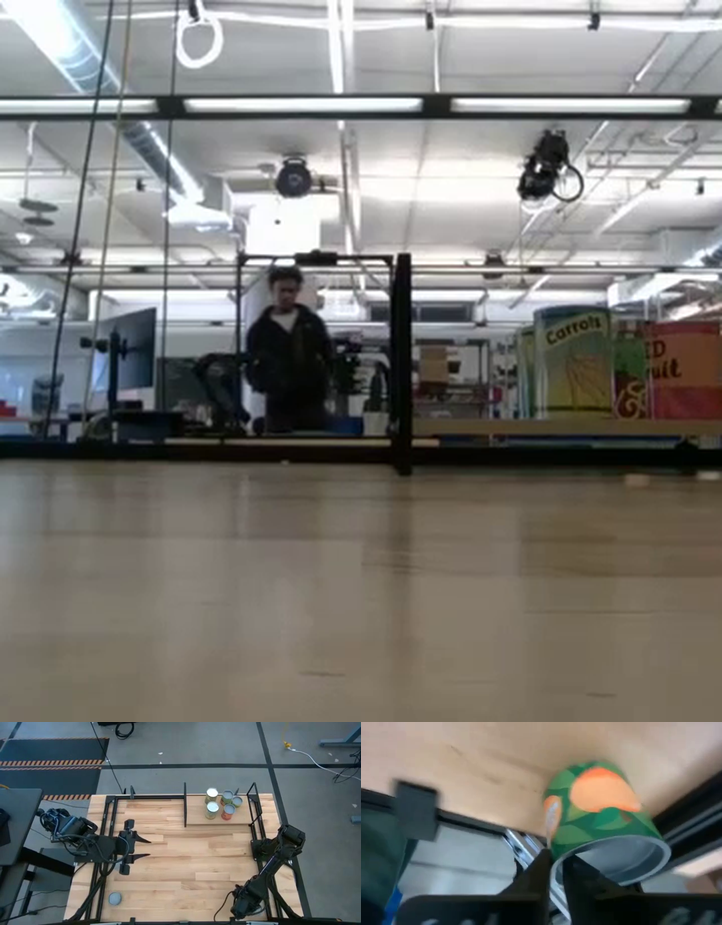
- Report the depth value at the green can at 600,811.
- 84 millimeters
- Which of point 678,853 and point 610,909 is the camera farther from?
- point 678,853
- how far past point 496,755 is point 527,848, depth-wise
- 56 millimeters
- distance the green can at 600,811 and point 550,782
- 40 millimeters
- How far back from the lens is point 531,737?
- 89 millimeters
